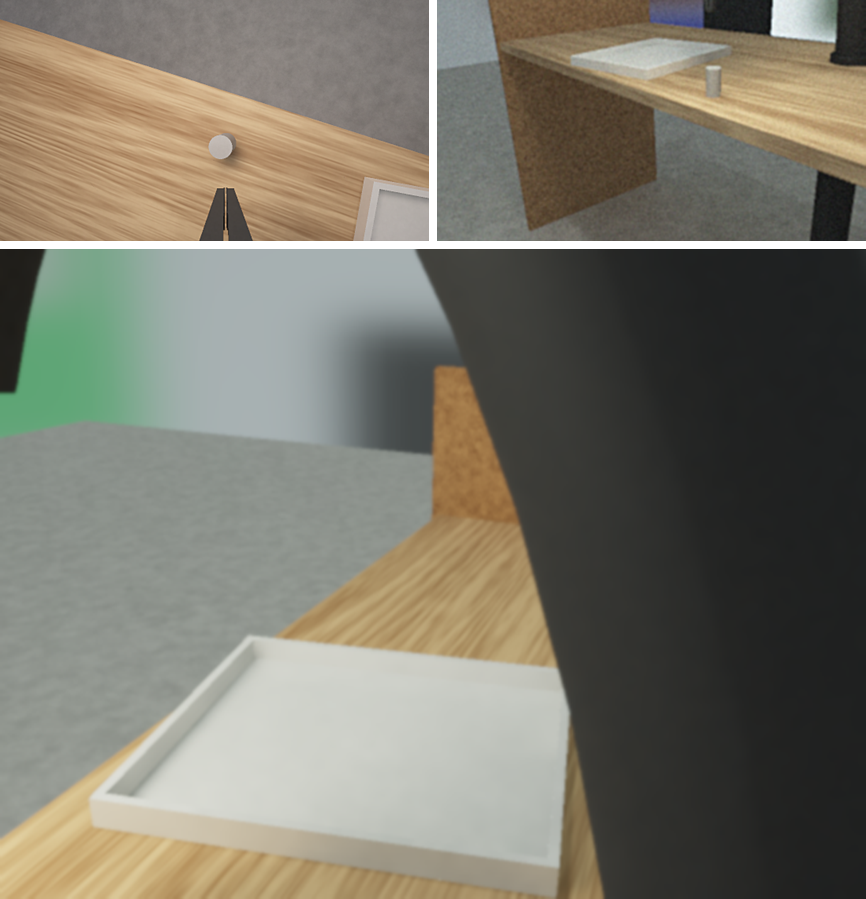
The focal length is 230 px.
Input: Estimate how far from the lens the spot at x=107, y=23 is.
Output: Approx. 1188 millimetres.
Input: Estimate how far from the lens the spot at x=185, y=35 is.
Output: Approx. 1114 millimetres.
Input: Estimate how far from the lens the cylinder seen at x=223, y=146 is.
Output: Approx. 250 millimetres.
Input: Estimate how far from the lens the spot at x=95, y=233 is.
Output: Approx. 333 millimetres.
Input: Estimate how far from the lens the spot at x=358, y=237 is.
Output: Approx. 260 millimetres.
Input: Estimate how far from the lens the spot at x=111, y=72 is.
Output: Approx. 329 millimetres.
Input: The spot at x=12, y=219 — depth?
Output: Approx. 358 millimetres.
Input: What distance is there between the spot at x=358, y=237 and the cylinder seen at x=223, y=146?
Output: Approx. 191 millimetres.
